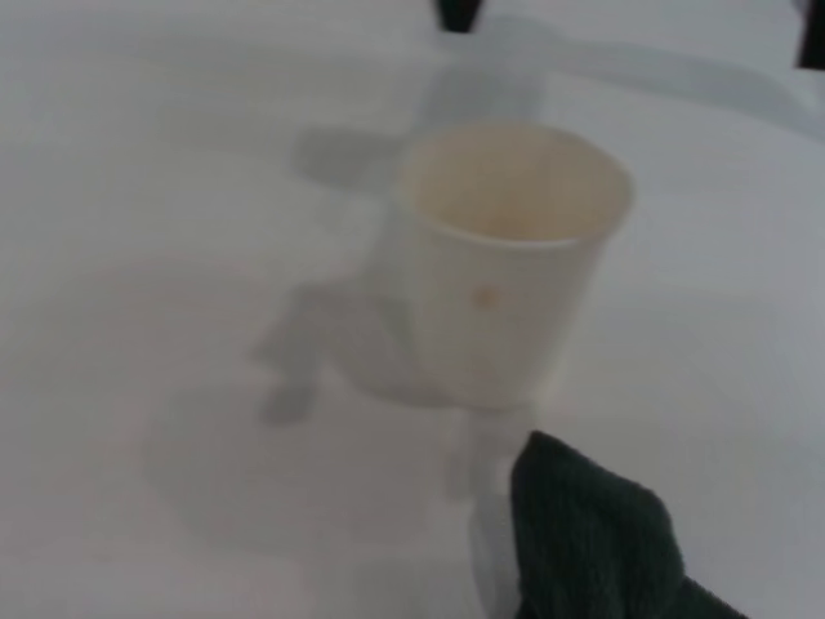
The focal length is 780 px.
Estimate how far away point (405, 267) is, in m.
0.335
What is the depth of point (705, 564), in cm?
24.3
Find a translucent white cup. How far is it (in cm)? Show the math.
Position in the image: (517, 205)
Endpoints: (428, 370), (544, 126)
Span in the image = √((544 − 428)² + (370 − 126)²) = 270 px
Real span ≈ 9.4 cm
Distance from the camera = focal length × real span / span in the image = 780 × 9.4 / 270 = 27.2 cm
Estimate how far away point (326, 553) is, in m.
0.236
